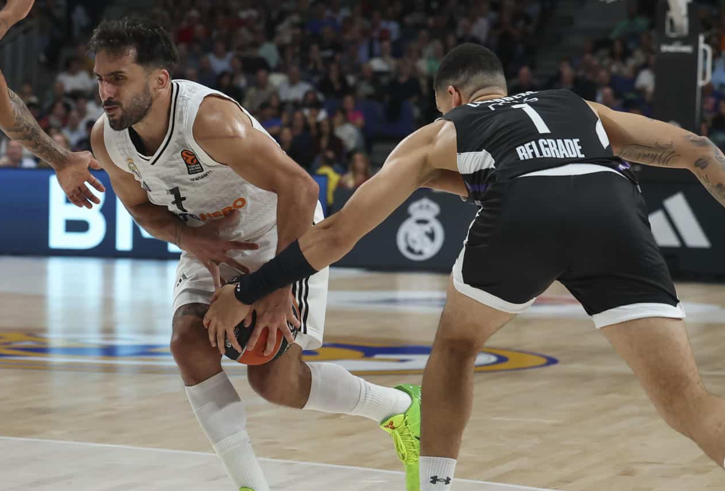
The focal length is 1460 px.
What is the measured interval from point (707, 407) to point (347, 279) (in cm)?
1055

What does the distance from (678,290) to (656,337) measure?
388 inches

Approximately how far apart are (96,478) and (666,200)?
10.2 meters

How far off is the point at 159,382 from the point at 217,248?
10.8ft

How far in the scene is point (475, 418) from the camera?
7.18 meters

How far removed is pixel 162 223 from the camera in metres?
5.21

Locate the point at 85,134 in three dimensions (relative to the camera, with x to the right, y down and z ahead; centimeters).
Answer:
(-362, -145, 1890)

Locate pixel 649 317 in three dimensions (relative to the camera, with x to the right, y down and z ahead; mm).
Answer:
(829, 208, 4246)

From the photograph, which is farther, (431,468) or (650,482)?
(650,482)

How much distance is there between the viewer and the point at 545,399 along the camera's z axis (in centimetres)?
782

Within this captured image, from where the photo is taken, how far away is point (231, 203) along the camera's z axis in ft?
17.1

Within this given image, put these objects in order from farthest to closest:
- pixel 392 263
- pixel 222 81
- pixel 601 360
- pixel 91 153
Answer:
pixel 222 81 → pixel 392 263 → pixel 601 360 → pixel 91 153

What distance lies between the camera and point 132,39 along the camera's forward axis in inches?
188

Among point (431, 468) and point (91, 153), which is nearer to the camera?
point (431, 468)

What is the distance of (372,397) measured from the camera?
17.7ft

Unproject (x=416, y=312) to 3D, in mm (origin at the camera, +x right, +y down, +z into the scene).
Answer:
(437, 547, 11888)

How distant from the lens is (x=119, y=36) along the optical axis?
15.6 feet

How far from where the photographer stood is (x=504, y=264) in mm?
4383

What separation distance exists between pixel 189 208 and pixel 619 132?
1566 mm

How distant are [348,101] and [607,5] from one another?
5151 mm

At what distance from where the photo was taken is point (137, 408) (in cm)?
736

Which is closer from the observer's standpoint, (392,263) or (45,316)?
(45,316)

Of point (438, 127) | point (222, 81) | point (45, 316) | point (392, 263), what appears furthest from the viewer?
point (222, 81)
